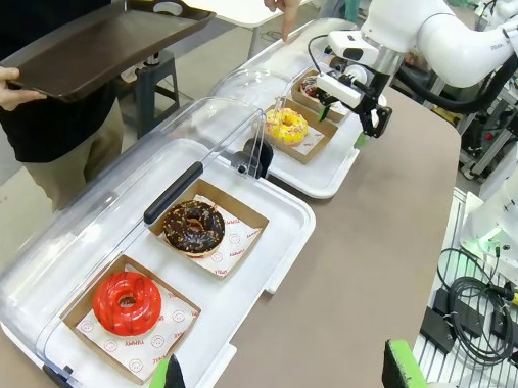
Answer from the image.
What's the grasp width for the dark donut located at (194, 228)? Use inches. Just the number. 3.6
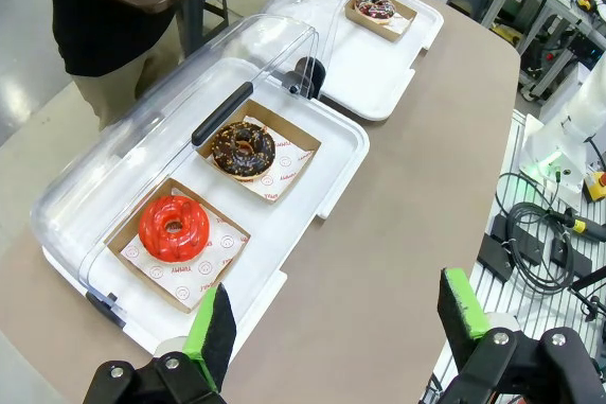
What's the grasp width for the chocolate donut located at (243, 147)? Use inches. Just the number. 3.6
